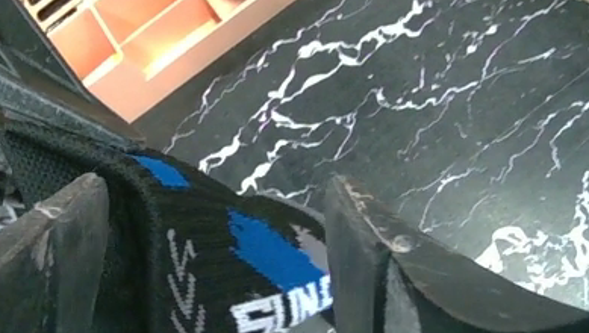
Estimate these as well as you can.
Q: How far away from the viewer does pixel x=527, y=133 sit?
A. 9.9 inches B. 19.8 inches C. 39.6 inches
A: B. 19.8 inches
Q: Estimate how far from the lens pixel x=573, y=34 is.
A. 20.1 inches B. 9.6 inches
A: A. 20.1 inches
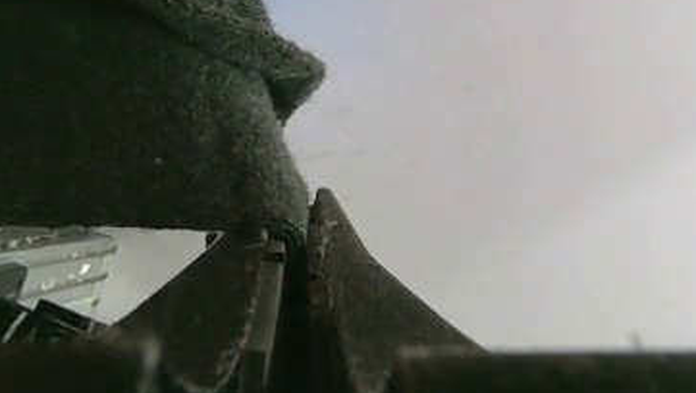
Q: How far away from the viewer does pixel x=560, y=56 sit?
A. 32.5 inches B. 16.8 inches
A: A. 32.5 inches
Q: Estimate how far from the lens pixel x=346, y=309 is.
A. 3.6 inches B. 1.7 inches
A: A. 3.6 inches
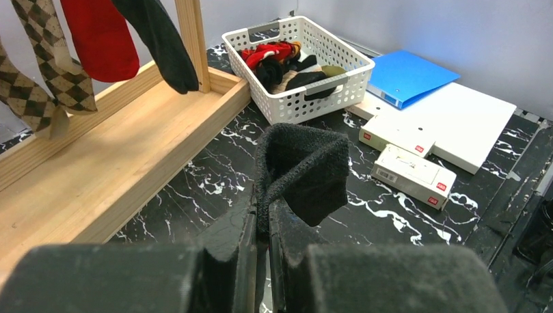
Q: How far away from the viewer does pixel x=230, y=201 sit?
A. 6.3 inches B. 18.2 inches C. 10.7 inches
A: B. 18.2 inches
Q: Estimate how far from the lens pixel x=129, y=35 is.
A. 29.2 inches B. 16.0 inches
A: B. 16.0 inches
